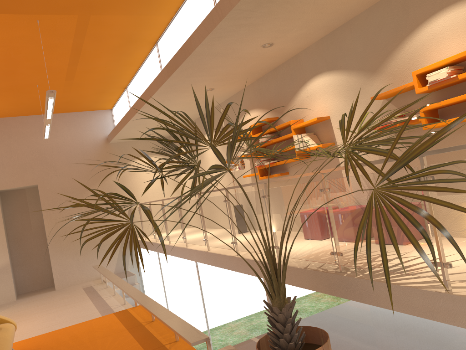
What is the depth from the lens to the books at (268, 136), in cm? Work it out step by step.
Opposite edges: (261, 137), (278, 136)
Physical size parallel to the image plane: about 27.7 cm
Size in the image = sqrt((278 - 261)^2 + (137 - 136)^2) = 17 px
Focal length: about 400 px
Distance = focal length * physical size / size in the image = 400 * 27.7 / 17 = 651.8 cm
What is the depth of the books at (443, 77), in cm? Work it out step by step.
Opposite edges: (428, 82), (456, 74)
Physical size parallel to the image plane: about 26.5 cm
Size in the image = sqrt((456 - 428)^2 + (82 - 74)^2) = 29 px
Distance = focal length * physical size / size in the image = 400 * 26.5 / 29 = 365.5 cm
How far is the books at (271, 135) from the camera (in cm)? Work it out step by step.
Opposite edges: (262, 135), (278, 135)
Physical size parallel to the image plane: about 26.1 cm
Size in the image = 278 - 262 = 16 px
Distance = focal length * physical size / size in the image = 400 * 26.1 / 16 = 652.5 cm
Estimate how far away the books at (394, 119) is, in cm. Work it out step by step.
Opposite edges: (385, 122), (406, 116)
Physical size parallel to the image plane: about 23.6 cm
Size in the image = sqrt((406 - 385)^2 + (122 - 116)^2) = 22 px
Distance = focal length * physical size / size in the image = 400 * 23.6 / 22 = 429.1 cm
